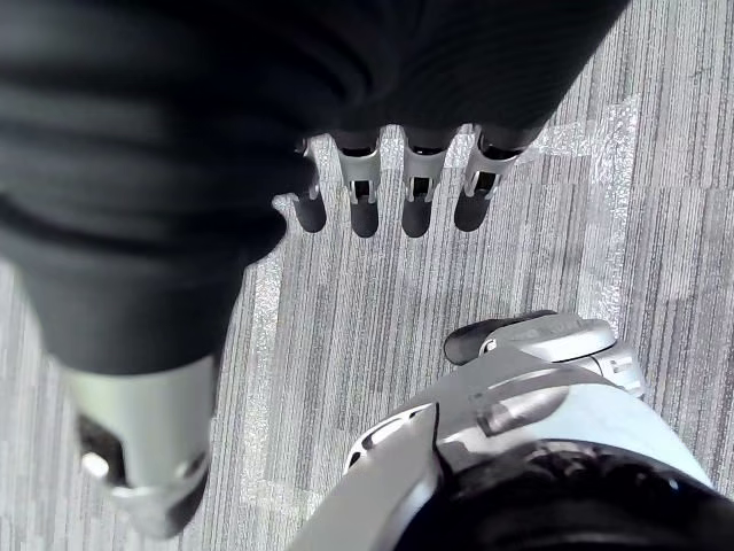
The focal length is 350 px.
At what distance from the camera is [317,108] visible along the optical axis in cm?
5.5

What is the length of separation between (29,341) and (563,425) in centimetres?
118.2

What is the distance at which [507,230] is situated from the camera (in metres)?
0.55

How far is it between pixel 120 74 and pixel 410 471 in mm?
103

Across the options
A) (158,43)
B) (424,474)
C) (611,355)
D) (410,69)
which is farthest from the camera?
(611,355)

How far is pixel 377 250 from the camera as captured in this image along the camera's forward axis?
0.60m

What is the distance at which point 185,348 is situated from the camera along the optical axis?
0.06 m

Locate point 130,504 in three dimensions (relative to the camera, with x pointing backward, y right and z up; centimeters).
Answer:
(-6.9, -4.5, -4.3)

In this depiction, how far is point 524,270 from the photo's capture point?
540mm

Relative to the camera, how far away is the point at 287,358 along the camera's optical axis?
0.67 meters

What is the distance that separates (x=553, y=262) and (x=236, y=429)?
66.5cm

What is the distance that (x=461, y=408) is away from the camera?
128 millimetres

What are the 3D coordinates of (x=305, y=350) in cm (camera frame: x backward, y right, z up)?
(-65.5, -9.9, -11.7)

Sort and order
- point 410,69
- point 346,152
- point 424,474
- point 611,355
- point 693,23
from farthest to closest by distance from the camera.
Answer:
point 693,23, point 611,355, point 346,152, point 424,474, point 410,69

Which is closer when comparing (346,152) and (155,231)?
(155,231)

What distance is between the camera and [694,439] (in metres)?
0.49

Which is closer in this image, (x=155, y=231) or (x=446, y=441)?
(x=155, y=231)

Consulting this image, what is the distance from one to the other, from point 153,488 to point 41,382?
1109 millimetres

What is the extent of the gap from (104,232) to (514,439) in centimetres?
11.4

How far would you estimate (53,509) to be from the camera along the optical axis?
2.813ft

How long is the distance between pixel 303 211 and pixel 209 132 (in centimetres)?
12.3

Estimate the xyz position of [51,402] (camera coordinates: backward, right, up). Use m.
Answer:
(-0.847, -0.757, -0.280)

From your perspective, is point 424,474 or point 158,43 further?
point 424,474
